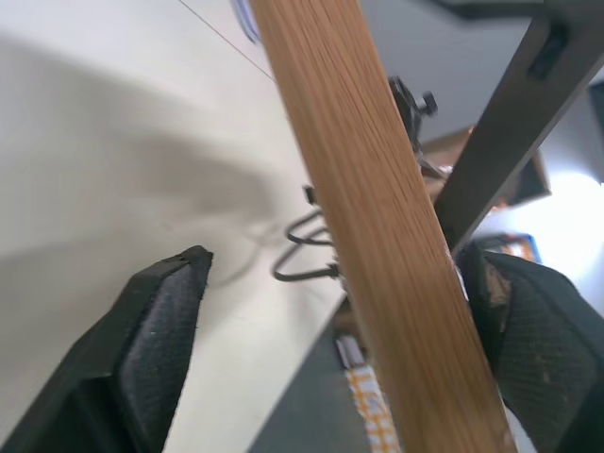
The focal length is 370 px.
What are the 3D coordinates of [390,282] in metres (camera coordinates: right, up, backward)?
(0.019, -0.012, -0.080)

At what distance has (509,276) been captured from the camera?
2.92 inches

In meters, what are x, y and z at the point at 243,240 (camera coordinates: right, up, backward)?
(-0.053, -0.011, -0.333)

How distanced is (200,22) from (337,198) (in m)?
0.38

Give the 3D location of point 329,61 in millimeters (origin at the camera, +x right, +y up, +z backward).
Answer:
(6, 39, -86)

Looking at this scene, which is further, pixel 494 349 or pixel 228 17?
pixel 228 17

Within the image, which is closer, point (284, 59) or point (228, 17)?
point (284, 59)

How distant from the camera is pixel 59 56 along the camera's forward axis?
190 millimetres

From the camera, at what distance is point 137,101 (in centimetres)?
24.2

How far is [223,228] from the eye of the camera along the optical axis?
1.004ft

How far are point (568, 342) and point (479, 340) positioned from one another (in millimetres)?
24

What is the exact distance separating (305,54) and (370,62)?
0.01 meters

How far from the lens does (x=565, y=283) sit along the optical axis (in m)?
0.07

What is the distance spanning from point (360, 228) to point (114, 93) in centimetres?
20.5

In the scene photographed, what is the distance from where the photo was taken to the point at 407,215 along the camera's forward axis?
83 mm

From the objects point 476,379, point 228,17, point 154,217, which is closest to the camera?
point 476,379

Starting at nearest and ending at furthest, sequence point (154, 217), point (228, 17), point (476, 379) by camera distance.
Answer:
point (476, 379), point (154, 217), point (228, 17)

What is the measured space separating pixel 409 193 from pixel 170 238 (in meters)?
0.19

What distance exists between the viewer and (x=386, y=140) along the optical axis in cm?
8.5

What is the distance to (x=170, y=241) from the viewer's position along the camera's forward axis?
235 millimetres

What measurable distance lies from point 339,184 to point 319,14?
0.04 metres

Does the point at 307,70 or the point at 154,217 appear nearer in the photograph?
the point at 307,70

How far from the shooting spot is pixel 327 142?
0.09 metres
